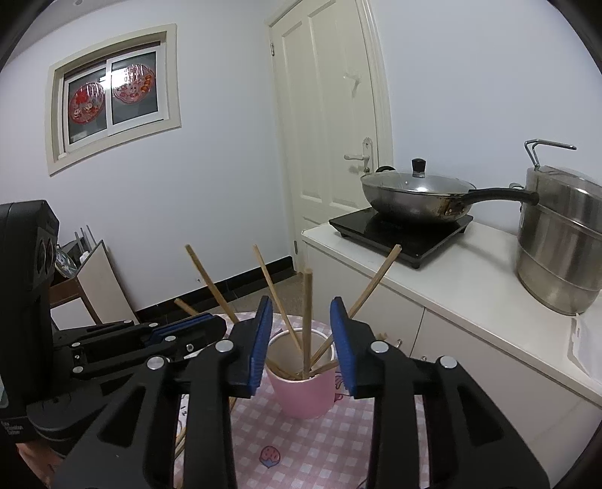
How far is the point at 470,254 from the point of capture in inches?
17.36

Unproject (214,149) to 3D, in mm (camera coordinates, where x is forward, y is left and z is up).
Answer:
(1388, 565, 639)

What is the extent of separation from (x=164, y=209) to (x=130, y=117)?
0.717 meters

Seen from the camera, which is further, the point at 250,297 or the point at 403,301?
the point at 250,297

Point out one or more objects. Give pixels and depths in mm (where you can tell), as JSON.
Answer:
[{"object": "pink checked tablecloth", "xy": [301, 444], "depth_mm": 211}, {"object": "pink cup", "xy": [305, 388], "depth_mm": 207}, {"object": "white counter", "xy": [470, 286], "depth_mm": 346}, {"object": "white door", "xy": [331, 124], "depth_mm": 1074}, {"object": "black induction hob", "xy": [403, 226], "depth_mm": 529}, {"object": "steel steamer pot", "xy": [561, 245]}]

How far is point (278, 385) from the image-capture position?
8.48 inches

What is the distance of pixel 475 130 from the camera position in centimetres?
50.6

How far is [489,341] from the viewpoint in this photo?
240 mm

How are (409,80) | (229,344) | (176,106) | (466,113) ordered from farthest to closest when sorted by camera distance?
(176,106) > (409,80) > (466,113) > (229,344)

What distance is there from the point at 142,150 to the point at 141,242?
0.612 metres

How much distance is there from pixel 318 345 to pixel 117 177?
1556 millimetres

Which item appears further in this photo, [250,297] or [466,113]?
[250,297]

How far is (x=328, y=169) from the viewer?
4.007 feet

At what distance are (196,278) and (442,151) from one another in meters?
1.682

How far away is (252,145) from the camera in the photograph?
1504 millimetres

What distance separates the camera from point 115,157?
41.56 inches

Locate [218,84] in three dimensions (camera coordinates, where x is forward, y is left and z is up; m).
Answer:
(1.228, 0.552, 1.095)

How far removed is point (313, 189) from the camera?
1.405 meters
